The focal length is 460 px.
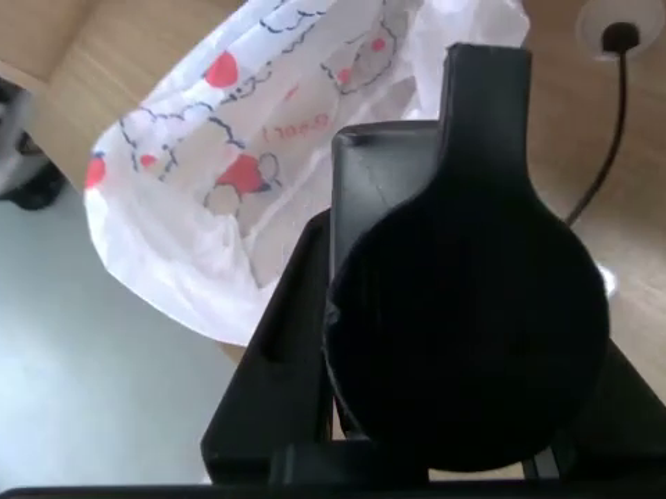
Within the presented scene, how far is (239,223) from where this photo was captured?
0.41 meters

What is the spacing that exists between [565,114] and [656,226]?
3.98 inches

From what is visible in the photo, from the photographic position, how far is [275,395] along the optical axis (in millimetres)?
77

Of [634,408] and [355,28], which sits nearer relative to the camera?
[634,408]

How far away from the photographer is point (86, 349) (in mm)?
1563

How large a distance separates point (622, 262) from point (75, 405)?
1.69 m

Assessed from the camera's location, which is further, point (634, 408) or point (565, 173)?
point (565, 173)

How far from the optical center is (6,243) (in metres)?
1.89

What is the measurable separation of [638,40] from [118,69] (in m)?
0.55

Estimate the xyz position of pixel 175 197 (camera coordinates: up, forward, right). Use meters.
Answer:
(0.043, 0.380, -0.127)

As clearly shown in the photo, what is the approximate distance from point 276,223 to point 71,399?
148.7 cm

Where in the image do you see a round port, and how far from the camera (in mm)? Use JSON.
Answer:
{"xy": [620, 36], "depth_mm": 307}

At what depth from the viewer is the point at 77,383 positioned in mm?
1554

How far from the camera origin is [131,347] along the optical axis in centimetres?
147.9

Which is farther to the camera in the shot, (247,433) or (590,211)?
(590,211)

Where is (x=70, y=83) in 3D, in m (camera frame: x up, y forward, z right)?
(0.214, 0.608, -0.336)

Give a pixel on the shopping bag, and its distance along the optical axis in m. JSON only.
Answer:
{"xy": [260, 151], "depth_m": 0.409}

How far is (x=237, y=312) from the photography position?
12.86 inches

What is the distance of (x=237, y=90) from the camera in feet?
1.10
